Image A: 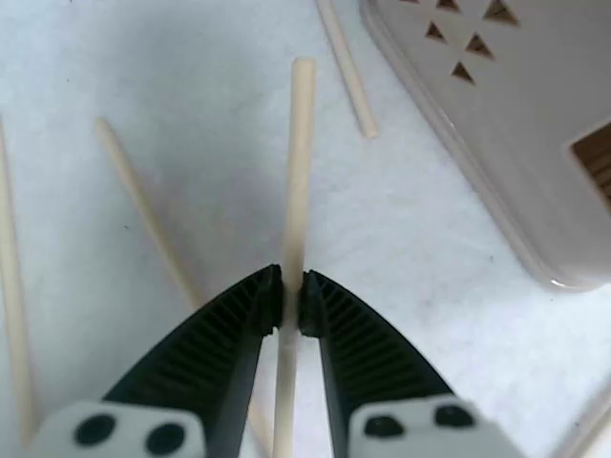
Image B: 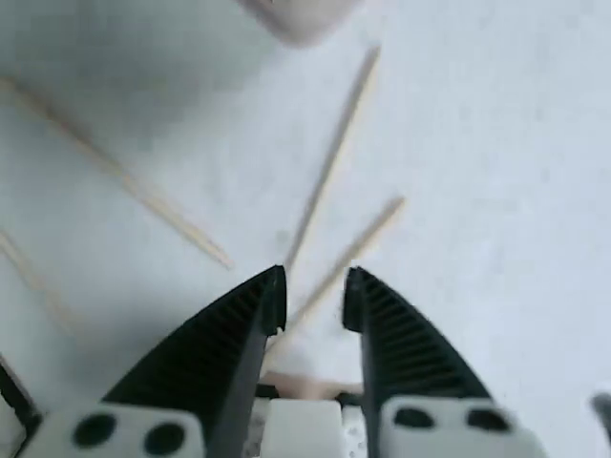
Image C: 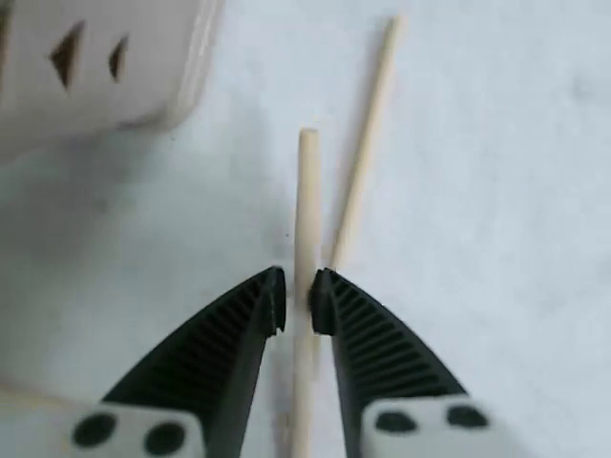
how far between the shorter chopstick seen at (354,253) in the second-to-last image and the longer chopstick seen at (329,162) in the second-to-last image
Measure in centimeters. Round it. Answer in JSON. {"value_cm": 5}
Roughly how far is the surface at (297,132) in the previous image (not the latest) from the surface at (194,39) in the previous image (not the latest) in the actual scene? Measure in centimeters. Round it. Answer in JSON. {"value_cm": 7}
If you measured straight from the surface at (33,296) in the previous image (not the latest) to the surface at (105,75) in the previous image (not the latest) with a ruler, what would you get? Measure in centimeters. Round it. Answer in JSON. {"value_cm": 13}
